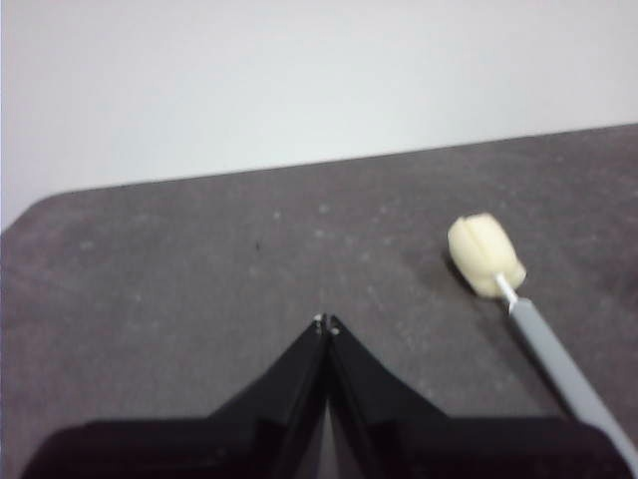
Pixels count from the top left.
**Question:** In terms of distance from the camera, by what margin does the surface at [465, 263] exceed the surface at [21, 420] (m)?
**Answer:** 0.093

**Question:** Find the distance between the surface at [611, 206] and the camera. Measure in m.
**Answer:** 0.565

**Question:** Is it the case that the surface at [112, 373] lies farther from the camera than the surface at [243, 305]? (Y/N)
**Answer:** N

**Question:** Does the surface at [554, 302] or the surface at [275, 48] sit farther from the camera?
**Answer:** surface at [275, 48]

